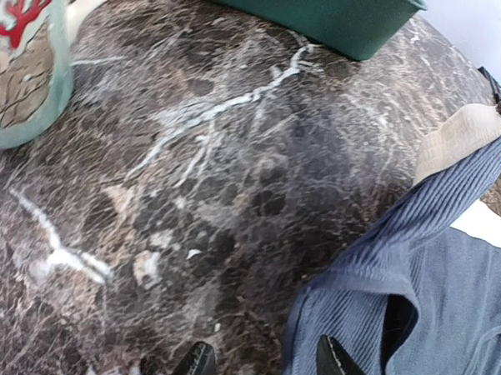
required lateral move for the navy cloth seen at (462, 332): Right.
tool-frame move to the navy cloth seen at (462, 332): Right: 146 mm, down: 65 mm, forward: 43 mm.
